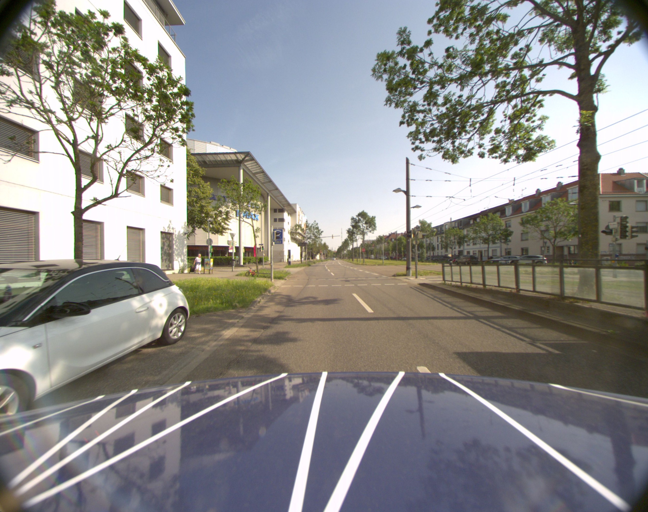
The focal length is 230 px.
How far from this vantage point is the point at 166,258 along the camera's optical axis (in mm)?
17843

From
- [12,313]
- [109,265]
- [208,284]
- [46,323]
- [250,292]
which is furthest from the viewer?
[109,265]

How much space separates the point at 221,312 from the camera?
655 cm

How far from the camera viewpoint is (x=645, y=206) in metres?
32.1

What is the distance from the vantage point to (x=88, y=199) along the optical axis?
1172 cm

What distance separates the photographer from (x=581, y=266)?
4716 mm

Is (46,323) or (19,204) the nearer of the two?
(46,323)

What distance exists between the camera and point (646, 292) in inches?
146

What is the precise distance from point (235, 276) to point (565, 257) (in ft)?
164

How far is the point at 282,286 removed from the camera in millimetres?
13571

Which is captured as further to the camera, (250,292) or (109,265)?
(109,265)

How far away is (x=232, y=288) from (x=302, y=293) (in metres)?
3.12

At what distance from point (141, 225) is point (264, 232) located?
40545mm

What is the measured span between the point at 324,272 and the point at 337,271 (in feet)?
8.82

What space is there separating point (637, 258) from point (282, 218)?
68.8 meters

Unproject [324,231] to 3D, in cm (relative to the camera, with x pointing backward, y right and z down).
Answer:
(-4197, -5, -498)

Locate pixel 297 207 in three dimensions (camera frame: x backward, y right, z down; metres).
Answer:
(-79.23, -9.76, -17.71)

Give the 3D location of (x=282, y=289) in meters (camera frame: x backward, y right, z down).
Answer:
(-11.78, -2.21, 1.61)

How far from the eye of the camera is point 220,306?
7.14 metres

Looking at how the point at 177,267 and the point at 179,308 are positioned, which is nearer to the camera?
the point at 179,308

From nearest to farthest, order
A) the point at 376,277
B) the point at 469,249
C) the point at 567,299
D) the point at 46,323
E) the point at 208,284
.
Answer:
the point at 46,323, the point at 567,299, the point at 208,284, the point at 376,277, the point at 469,249

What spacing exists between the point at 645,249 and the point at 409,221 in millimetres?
34909

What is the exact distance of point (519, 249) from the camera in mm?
46083
